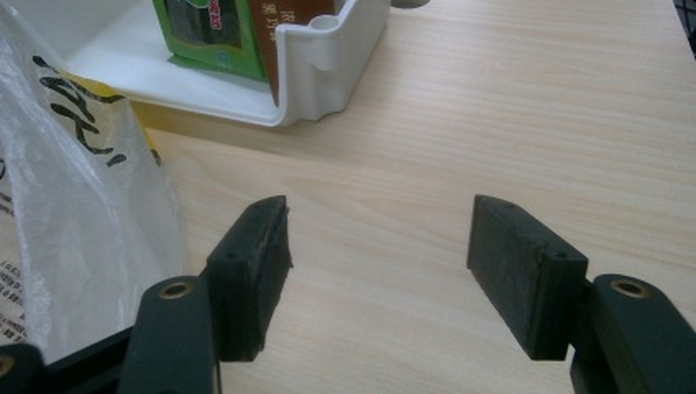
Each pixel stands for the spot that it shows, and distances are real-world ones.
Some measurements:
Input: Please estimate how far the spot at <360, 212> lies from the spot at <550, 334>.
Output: ~0.152 m
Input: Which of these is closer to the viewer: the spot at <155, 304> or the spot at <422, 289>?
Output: the spot at <155, 304>
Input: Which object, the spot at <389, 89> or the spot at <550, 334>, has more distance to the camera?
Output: the spot at <389, 89>
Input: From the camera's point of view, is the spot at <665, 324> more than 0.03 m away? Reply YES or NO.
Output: YES
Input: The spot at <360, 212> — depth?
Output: ~0.220 m
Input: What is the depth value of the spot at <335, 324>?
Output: ~0.182 m
